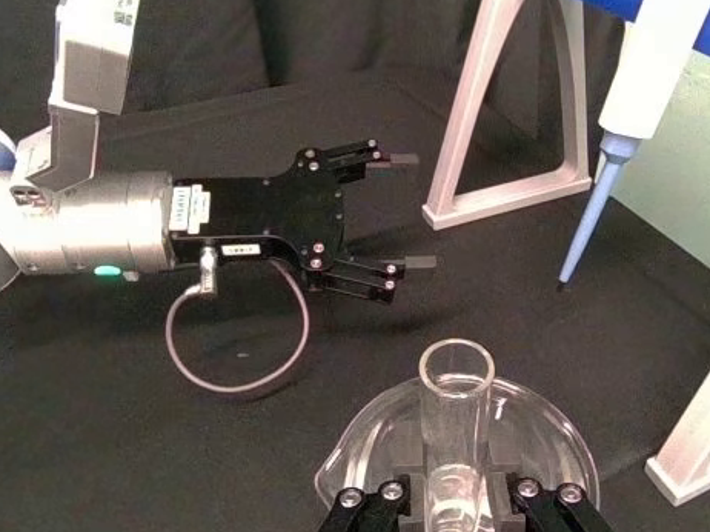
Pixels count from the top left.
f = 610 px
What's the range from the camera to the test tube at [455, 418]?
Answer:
15.0cm
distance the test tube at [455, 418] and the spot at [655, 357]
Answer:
30.7cm
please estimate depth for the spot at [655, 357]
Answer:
39.7cm
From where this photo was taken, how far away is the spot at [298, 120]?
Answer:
69.3cm
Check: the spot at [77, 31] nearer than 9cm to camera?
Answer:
no
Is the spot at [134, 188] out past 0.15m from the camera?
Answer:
yes
